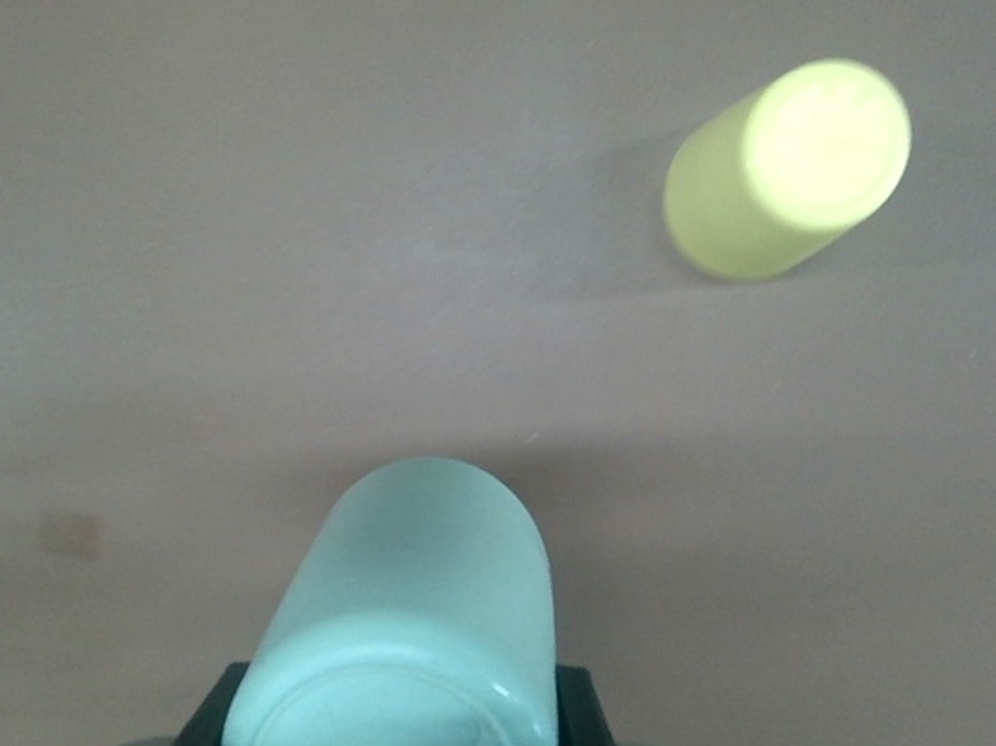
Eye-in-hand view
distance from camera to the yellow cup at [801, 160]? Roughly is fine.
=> 25cm
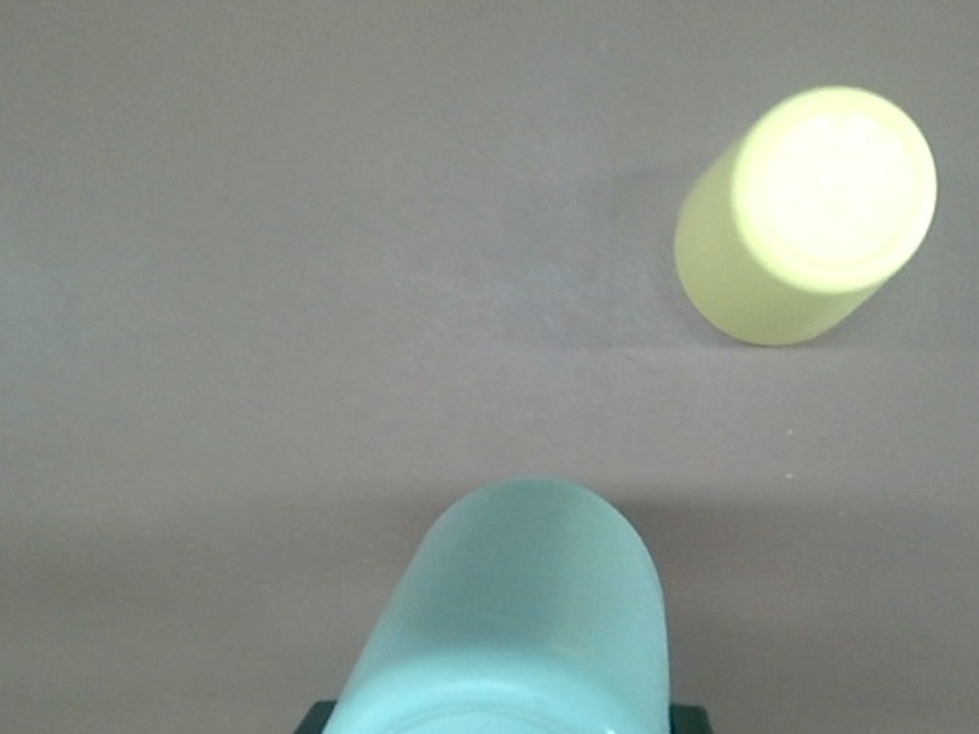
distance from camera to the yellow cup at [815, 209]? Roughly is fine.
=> 22cm
